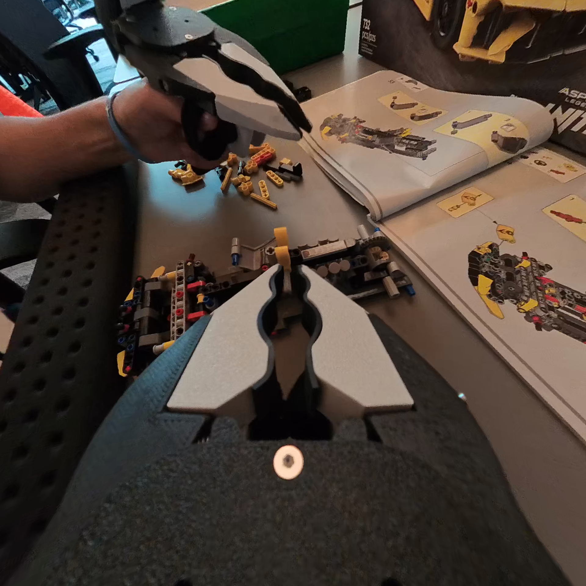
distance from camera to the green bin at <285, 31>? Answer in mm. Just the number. 385
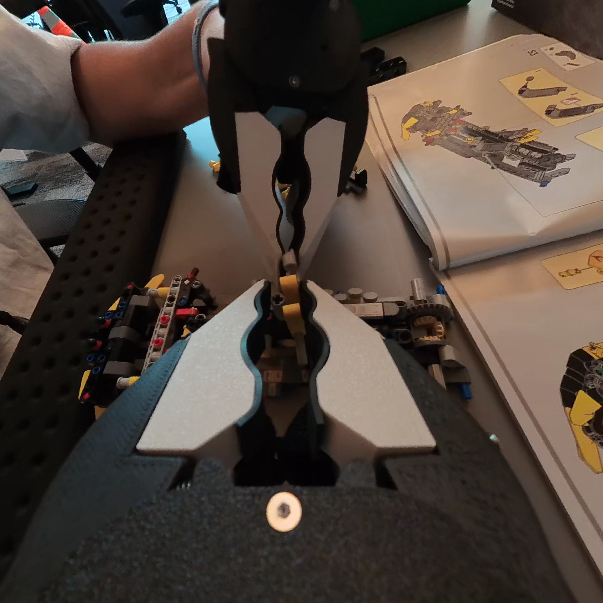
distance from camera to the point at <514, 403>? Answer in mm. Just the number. 151
